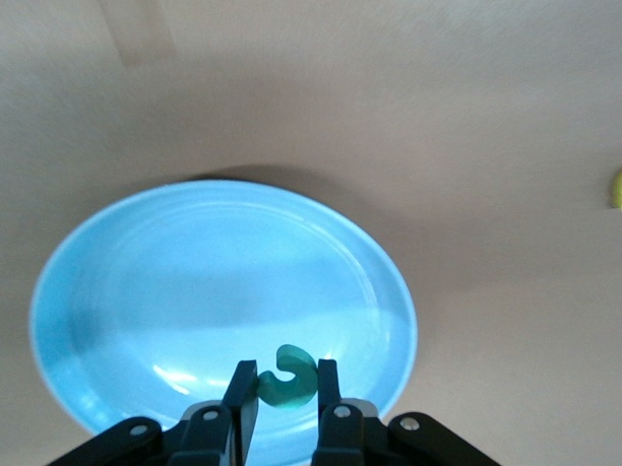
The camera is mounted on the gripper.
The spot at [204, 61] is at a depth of 17.0 centimeters.
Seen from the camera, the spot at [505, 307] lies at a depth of 23.8 centimeters.
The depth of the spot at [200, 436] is 10.6 centimeters.
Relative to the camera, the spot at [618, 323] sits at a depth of 25.0 centimeters.
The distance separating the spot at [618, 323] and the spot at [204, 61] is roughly 28.8 centimeters.
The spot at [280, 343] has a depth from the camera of 23.5 centimeters.
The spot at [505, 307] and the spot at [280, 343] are 13.9 centimeters apart.
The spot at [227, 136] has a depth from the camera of 18.4 centimeters.
